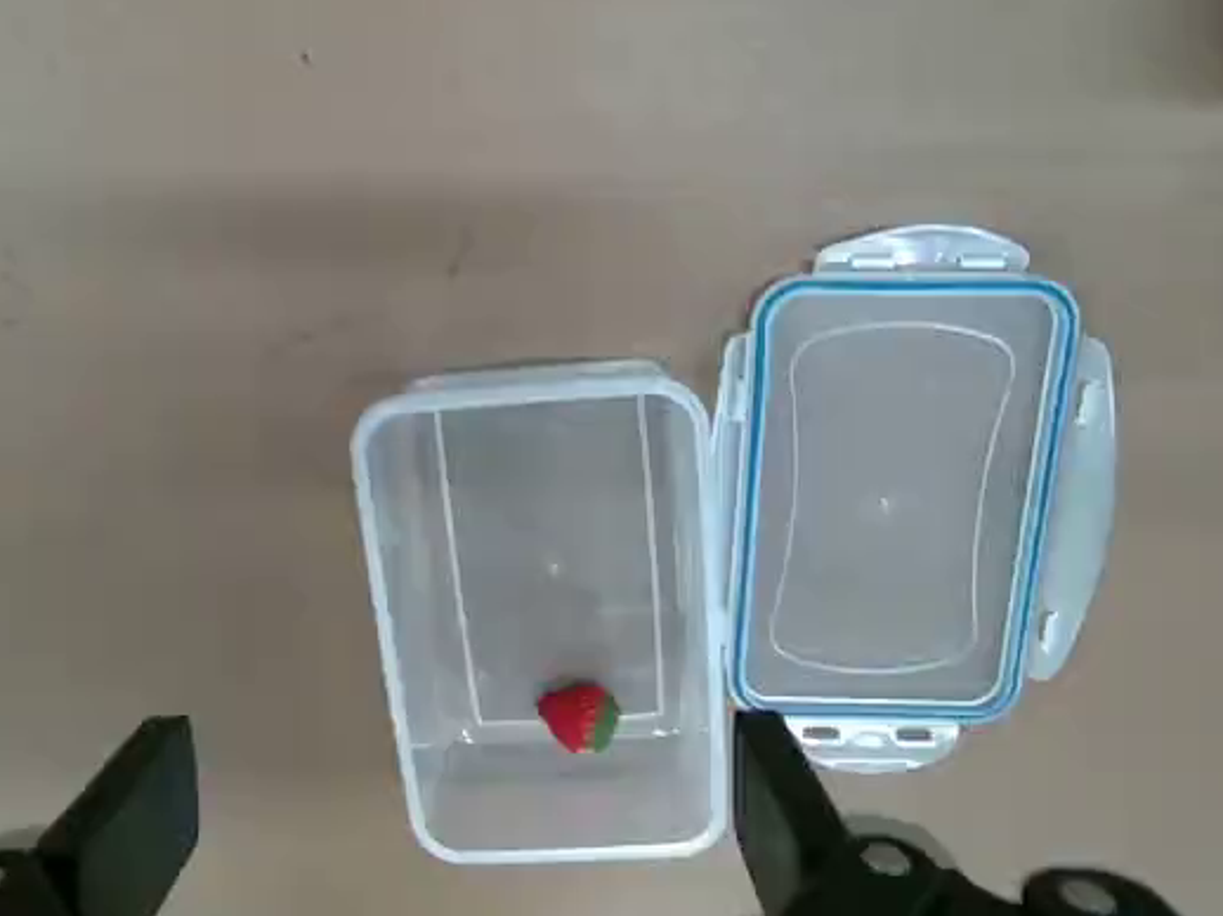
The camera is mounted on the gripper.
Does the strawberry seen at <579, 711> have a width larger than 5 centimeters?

Nope

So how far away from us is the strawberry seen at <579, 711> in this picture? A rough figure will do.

~42 centimeters

